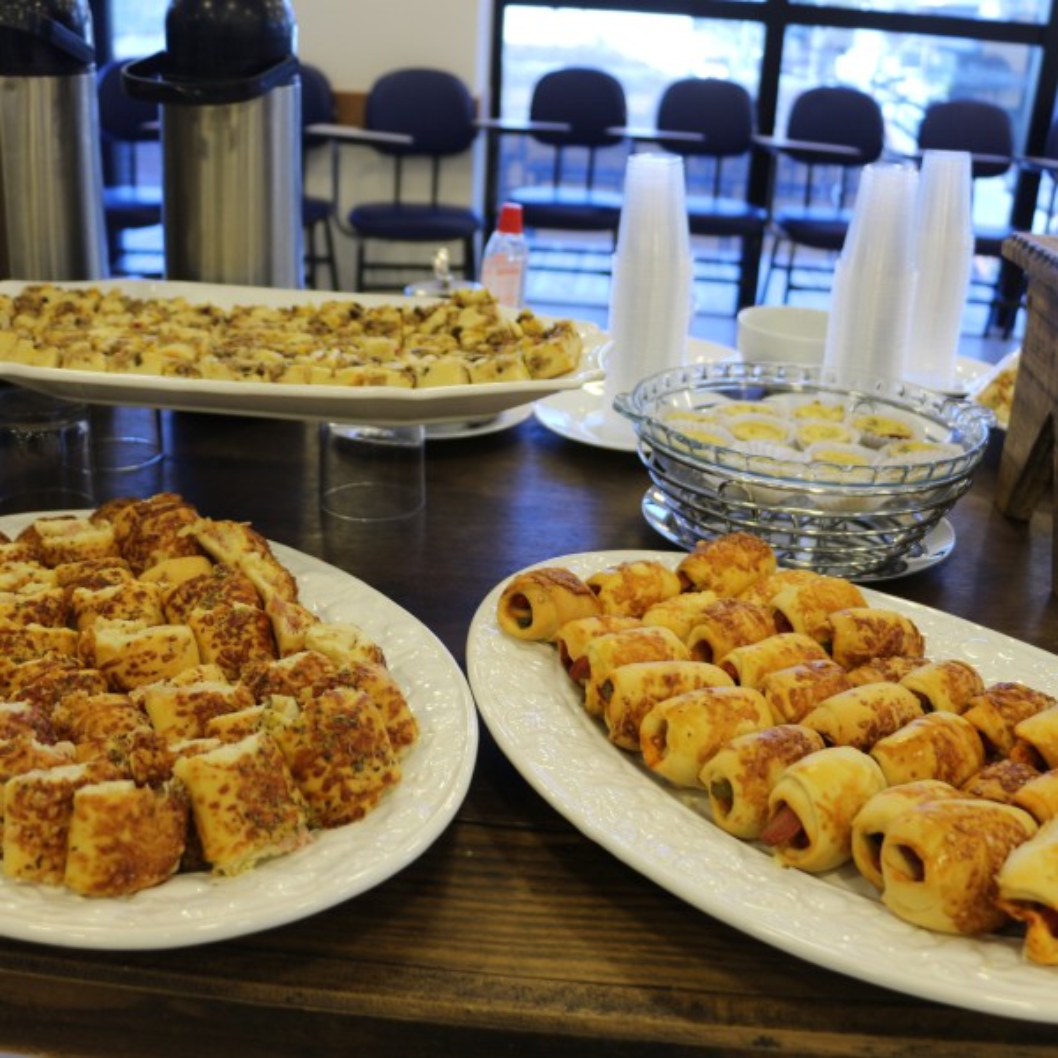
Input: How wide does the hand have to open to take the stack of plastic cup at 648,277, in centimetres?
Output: about 7 centimetres
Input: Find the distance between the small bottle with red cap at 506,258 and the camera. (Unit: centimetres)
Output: about 202 centimetres
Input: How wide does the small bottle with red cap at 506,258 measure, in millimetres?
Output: about 47 millimetres
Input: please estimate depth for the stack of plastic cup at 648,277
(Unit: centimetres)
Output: about 169 centimetres
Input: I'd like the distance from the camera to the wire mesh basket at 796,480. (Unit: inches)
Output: about 56 inches
